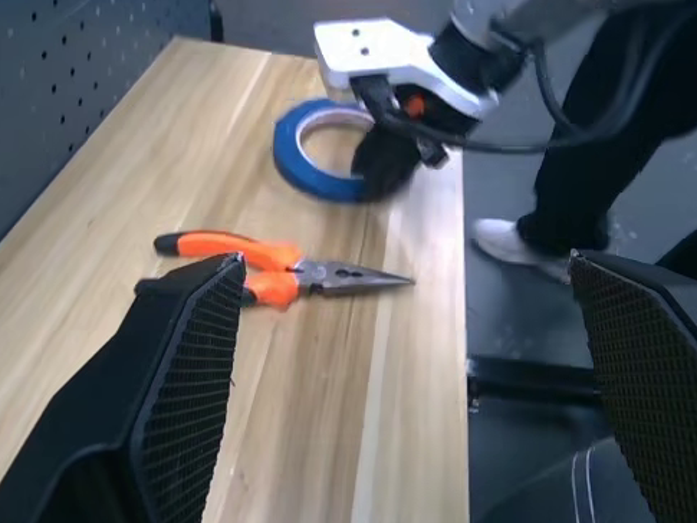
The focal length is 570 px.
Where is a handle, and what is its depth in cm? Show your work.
Location: (201, 243)
Edges: (157, 238), (301, 259)
Apparent size = sqrt((301 - 157)**2 + (259 - 238)**2) = 146 px
Actual size ~ 9.1 cm
Distance from the camera = focal length * actual size / apparent size = 570 * 9.1 / 146 = 35.5 cm
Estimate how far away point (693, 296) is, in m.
0.076
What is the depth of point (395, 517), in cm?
25.8
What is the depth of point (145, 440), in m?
0.061
